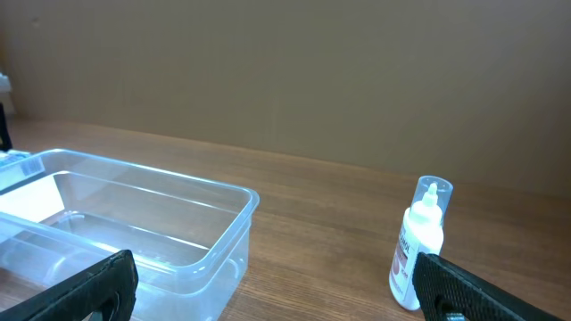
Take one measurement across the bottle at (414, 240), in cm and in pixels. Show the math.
True size ≈ 4.0 cm
Edge pixels: (399, 237), (440, 247)
Size in the image = √((440 - 399)² + (247 - 237)²) = 42 px
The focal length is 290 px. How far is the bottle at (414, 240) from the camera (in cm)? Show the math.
Depth = focal length × true size / size in the image = 290 × 4.0 / 42 = 27.6 cm
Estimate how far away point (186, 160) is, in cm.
61.0
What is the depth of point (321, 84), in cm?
58.1
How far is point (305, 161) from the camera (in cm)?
63.3
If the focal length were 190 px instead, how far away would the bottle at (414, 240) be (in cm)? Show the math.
Depth = focal length × true size / size in the image = 190 × 4.0 / 42 = 18.1 cm
